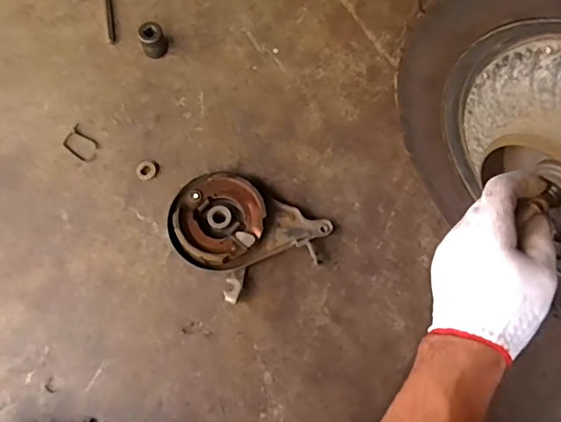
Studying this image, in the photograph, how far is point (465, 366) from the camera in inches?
12.84

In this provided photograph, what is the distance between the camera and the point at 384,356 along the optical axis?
57.1 cm

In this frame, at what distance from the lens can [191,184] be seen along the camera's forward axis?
615 mm

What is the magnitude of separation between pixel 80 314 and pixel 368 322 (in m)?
0.331

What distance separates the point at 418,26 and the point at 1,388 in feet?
1.857

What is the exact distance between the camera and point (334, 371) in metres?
0.563

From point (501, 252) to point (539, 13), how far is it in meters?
0.167

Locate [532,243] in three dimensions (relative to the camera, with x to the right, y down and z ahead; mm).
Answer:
(188, 24, 377)

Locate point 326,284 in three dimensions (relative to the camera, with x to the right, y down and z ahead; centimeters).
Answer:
(5.4, 8.6, 59.6)

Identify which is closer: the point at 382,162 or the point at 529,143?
the point at 529,143

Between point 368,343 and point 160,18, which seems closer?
point 368,343

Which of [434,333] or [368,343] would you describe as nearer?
[434,333]

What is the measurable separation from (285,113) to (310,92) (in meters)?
0.046

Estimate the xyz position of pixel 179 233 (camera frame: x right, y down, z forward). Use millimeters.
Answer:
(-117, 26, 580)

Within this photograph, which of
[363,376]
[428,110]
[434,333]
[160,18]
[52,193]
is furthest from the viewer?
[160,18]

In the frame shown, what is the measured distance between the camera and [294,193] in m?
0.630

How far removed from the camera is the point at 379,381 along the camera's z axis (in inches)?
22.15

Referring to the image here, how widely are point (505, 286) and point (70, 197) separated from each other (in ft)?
1.654

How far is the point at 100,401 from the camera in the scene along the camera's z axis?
21.70 inches

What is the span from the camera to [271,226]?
60.4cm

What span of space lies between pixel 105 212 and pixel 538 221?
0.473 m

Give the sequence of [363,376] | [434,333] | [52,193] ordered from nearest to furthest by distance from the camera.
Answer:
[434,333]
[363,376]
[52,193]

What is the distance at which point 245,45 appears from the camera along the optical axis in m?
0.702
